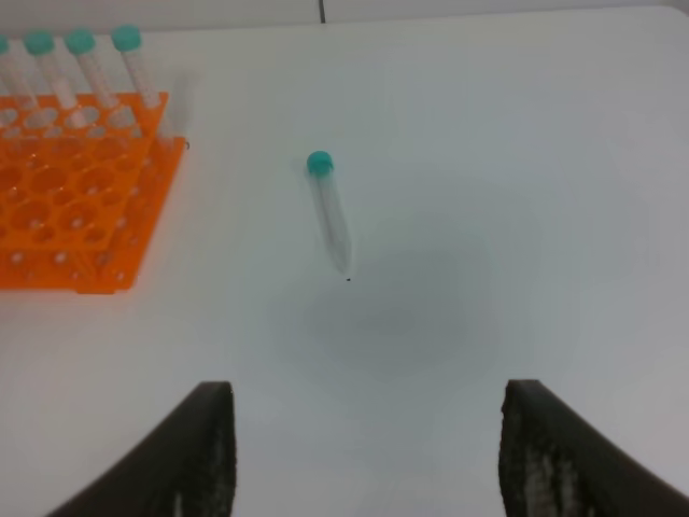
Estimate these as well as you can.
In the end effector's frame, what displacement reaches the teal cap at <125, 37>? The teal cap at <125, 37> is 6.3 inches left, 1.7 inches up and 16.0 inches forward.
